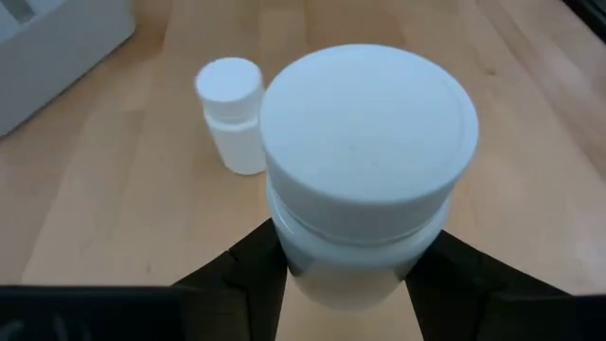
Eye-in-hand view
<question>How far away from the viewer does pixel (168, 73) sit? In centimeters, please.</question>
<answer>27.2 cm</answer>
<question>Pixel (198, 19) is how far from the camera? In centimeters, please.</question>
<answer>31.6 cm</answer>
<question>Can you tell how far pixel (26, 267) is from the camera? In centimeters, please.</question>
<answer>18.1 cm</answer>
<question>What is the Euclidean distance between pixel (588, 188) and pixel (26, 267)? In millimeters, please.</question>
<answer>361 mm</answer>
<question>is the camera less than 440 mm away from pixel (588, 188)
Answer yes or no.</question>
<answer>yes</answer>
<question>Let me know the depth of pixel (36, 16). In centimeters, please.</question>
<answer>22.1 cm</answer>
